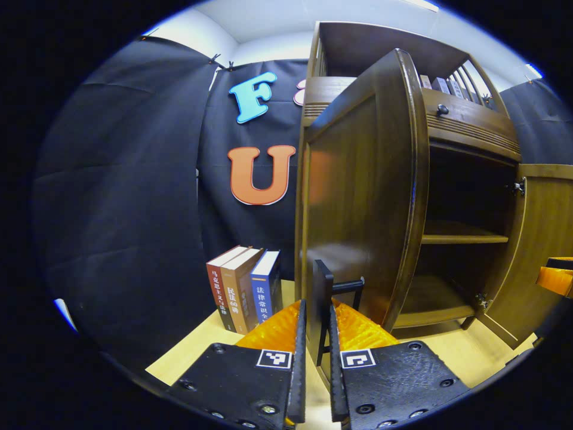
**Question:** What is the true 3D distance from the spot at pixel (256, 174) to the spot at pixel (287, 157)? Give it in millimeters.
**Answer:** 151mm

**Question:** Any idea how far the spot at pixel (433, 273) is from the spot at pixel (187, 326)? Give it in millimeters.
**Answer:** 1154mm

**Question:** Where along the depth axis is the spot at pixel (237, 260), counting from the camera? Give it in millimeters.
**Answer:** 420mm

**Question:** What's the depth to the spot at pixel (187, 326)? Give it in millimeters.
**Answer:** 693mm

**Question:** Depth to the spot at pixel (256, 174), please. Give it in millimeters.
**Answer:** 766mm

